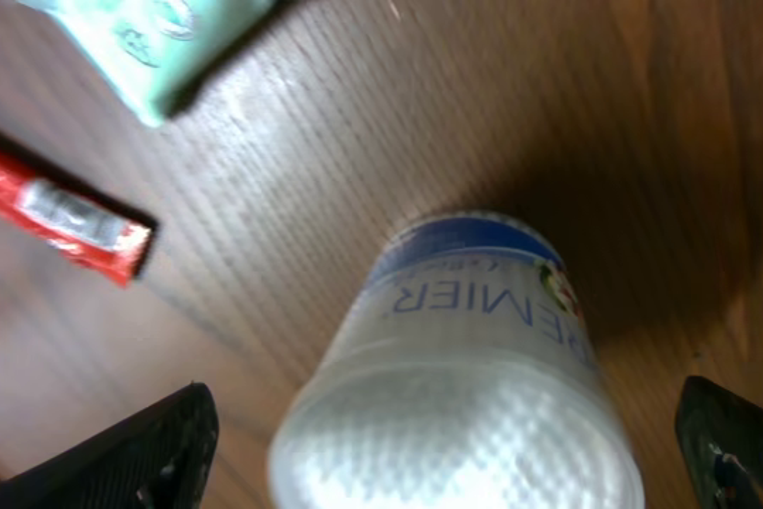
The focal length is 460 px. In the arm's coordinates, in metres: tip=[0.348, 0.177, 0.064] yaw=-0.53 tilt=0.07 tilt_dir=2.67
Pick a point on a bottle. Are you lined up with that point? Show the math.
Bottle: at (455, 382)
Spot straight below the gripper: (437, 420)
Offset right in the image ≈ 0.004 m
Offset up in the image ≈ 0.016 m
Image right, in the arm's axes = (cos(yaw), sin(yaw)) = (cos(-0.53), sin(-0.53)) = (0.863, -0.506)
Image up, in the arm's axes = (-sin(yaw), cos(yaw)) = (0.506, 0.863)
Move = offset right × image right + offset up × image up = 0.004 × (0.863, -0.506) + 0.016 × (0.506, 0.863) = (0.012, 0.012) m
Target = tip + move = (0.348, 0.177) + (0.012, 0.012) = (0.360, 0.189) m
Length of the move = √(0.012² + 0.012²) = 0.017 m
Lined up (within 0.02 m)? 0.017 < 0.02, so yes
